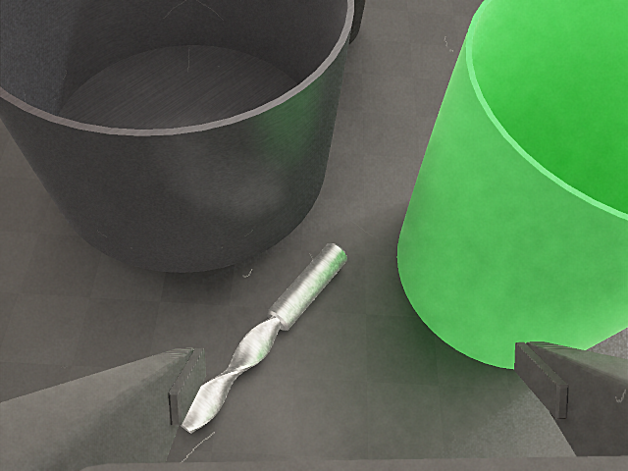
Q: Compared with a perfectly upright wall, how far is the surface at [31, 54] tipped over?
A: 1°
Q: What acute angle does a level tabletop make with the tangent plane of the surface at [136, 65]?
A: 0°
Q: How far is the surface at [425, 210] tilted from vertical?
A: 2°
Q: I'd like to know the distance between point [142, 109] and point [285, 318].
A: 10.3cm
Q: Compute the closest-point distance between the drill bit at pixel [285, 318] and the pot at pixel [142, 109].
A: 1.4cm
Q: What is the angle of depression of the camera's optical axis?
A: 59°
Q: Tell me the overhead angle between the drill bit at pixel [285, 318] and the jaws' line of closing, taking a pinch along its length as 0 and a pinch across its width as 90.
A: 52°
